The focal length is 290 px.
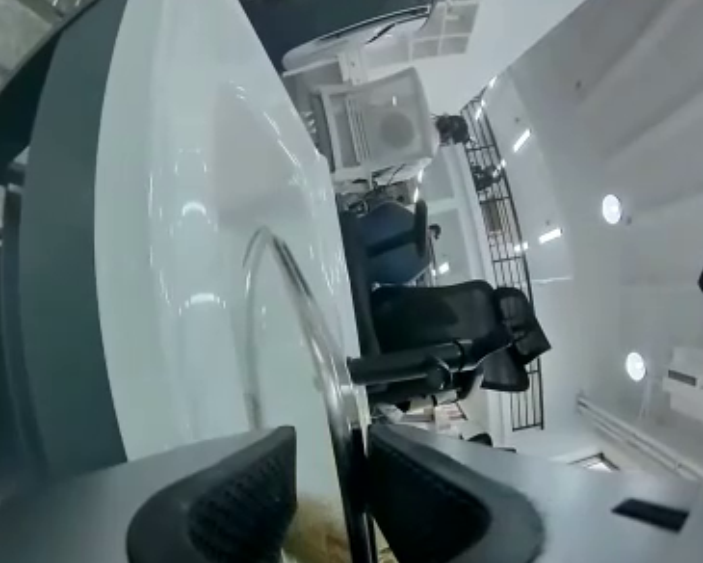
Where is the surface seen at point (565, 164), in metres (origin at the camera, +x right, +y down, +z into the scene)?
(4.699, -2.516, 5.398)

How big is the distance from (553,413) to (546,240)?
3.84 meters

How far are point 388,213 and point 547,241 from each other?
6.09 metres

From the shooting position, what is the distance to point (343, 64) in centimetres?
192.7

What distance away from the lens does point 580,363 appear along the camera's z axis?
550.5 centimetres

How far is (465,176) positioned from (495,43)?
3225mm

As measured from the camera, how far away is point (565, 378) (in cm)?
553.9

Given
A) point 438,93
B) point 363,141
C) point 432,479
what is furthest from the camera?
point 438,93

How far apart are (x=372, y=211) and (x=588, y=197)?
20.433 feet

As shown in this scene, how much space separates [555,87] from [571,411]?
7133 mm

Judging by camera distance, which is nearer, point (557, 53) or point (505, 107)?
point (557, 53)

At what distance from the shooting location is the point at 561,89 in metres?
4.89

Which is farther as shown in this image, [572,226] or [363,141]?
[572,226]

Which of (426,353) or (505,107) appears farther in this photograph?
(505,107)

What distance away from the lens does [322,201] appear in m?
0.40

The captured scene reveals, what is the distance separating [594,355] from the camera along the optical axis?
523.7 centimetres

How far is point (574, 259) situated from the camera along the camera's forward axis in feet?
18.11

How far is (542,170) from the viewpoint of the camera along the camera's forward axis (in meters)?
5.89

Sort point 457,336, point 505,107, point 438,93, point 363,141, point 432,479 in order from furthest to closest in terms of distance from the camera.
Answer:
point 505,107, point 438,93, point 363,141, point 457,336, point 432,479

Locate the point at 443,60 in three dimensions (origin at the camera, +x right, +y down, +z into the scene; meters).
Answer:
(1.047, -2.410, 2.693)

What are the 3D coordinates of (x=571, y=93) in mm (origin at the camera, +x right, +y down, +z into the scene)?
(4690, -3917, 4746)

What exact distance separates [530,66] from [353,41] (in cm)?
684.0

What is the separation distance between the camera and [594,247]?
5141mm
